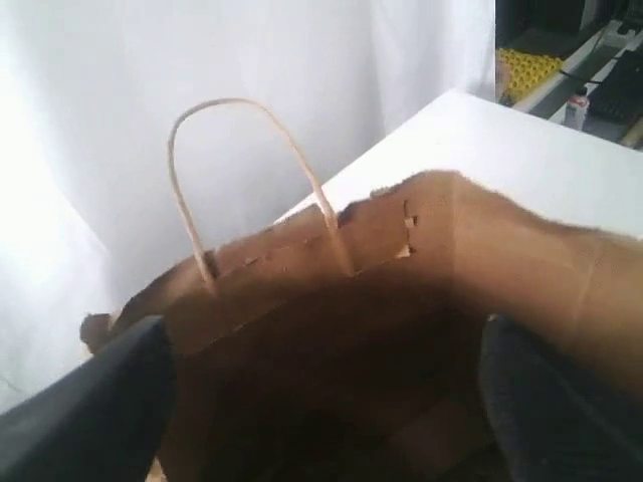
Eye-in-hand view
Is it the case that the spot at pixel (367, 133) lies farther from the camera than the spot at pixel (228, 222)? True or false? True
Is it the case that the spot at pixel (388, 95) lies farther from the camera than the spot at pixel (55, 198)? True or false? True
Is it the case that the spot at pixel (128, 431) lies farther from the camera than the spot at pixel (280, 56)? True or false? False
